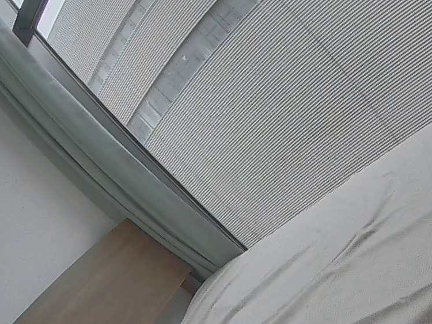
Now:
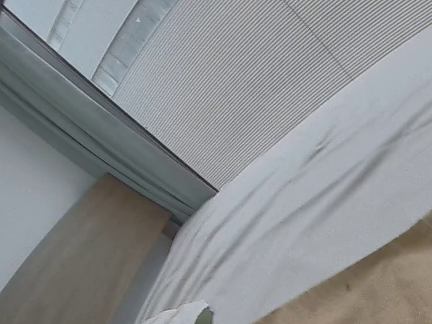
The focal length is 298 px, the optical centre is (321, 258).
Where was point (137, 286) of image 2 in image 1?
out of view
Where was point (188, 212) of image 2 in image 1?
[211, 270]
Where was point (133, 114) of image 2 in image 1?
[160, 159]
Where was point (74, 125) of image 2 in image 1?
[95, 165]
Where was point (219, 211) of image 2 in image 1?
[242, 282]
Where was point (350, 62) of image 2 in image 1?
[400, 119]
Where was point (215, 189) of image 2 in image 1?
[242, 246]
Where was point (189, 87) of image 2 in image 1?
[221, 136]
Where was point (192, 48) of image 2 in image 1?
[225, 93]
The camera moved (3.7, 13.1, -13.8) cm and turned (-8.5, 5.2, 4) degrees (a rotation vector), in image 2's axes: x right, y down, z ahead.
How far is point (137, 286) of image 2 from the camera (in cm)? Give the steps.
Match in image 1: out of view, so can't triangulate
Depth by eye ~ 115.7 cm
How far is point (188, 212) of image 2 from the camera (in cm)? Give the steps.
Match in image 1: (211, 270)
Lens distortion: too large to triangulate
Depth by eye ~ 141.4 cm
